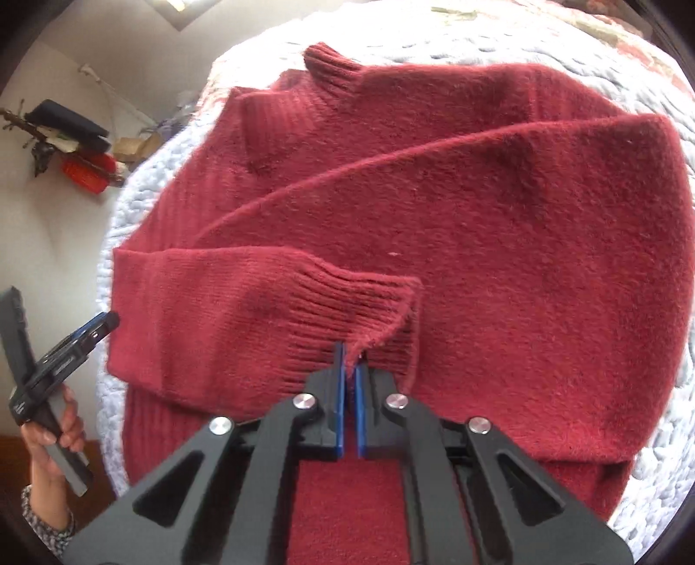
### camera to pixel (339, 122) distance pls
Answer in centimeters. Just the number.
14

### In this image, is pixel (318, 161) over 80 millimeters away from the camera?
Yes.

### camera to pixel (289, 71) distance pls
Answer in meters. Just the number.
0.16

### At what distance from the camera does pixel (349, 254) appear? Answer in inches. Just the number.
5

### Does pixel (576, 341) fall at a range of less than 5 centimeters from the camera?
No.

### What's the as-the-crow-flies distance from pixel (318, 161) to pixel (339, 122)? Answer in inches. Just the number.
1

